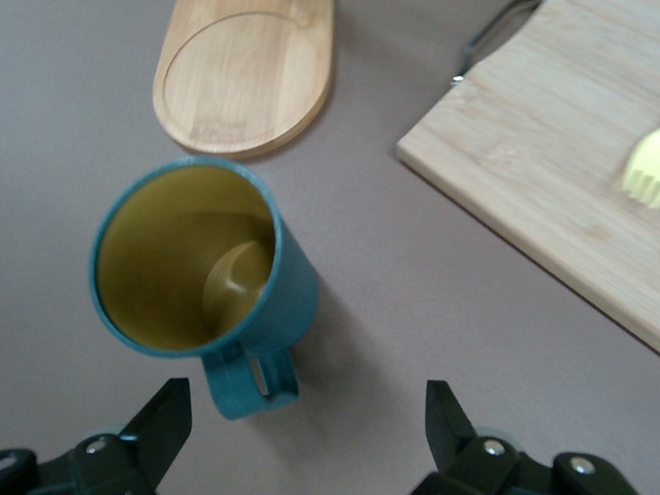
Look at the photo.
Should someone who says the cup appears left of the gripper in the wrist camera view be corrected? No.
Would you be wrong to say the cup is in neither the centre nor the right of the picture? No.
